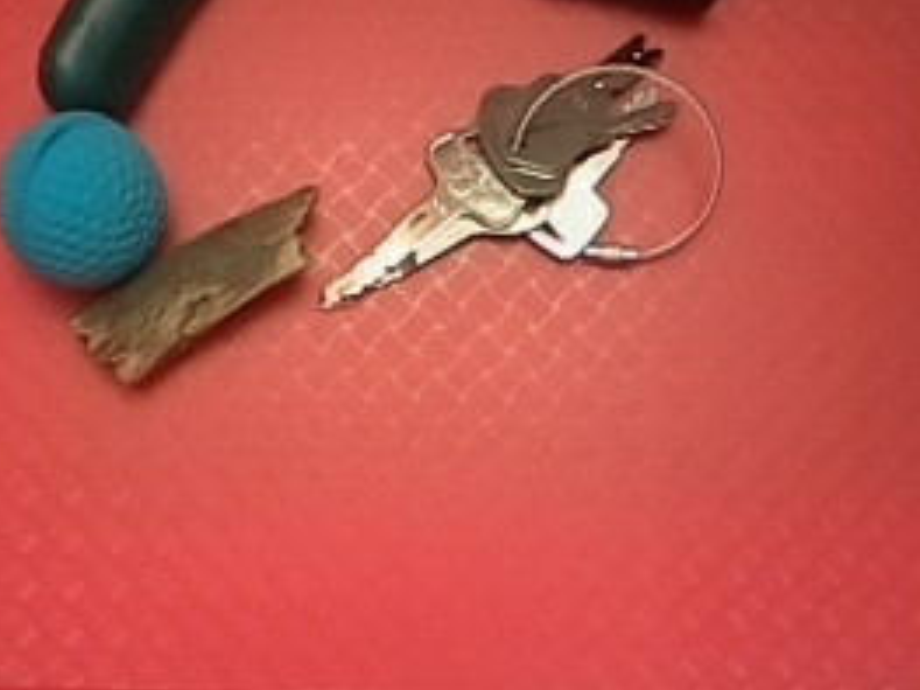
**Before I do anything, I need to know how wide the blue ball near (78, 183) is. In centimetres, please. Round it. Return JSON.**
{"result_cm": 4}

**Tell me how far into the scene the blue ball near (78, 183) sits, measured from the camera. In centimetres, please. Round it. Return JSON.**
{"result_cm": 26}

**How much distance lies between the red tray near (767, 499) and the blue ball near (78, 183), point to point, in centimetres? Round it. Return JSON.**
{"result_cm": 18}

